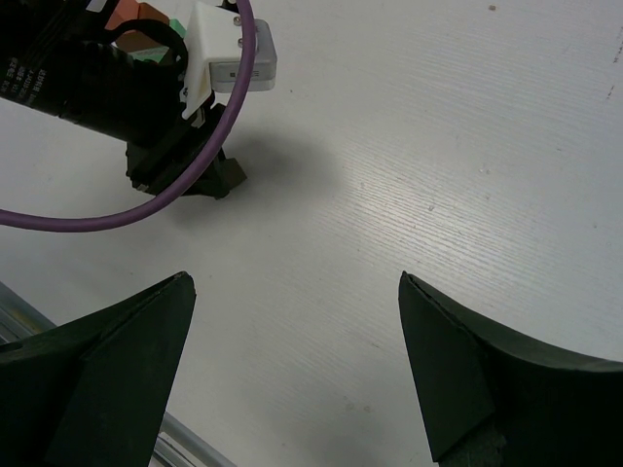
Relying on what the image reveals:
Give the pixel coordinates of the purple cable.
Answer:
(195, 175)

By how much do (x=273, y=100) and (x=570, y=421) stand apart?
1.264 ft

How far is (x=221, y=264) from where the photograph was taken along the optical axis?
0.377 metres

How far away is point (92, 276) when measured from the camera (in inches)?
16.36

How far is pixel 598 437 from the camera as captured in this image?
0.052 m

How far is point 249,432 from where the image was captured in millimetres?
342

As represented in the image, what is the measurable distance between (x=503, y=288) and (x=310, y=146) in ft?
0.705

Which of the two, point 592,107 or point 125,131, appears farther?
point 592,107

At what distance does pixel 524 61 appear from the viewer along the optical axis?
33.3 cm

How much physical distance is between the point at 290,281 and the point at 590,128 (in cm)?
28.4

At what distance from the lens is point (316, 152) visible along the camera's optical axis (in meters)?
0.370

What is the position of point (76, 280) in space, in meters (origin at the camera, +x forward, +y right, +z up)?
(0.420, -0.262, -0.046)

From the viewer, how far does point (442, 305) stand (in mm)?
107

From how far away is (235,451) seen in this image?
13.50 inches

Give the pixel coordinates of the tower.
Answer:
(131, 15)

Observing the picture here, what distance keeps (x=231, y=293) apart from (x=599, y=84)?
0.369 meters

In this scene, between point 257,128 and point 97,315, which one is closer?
point 97,315

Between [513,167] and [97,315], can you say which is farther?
[513,167]

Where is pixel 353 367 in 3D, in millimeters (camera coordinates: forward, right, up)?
(328, 36, -110)
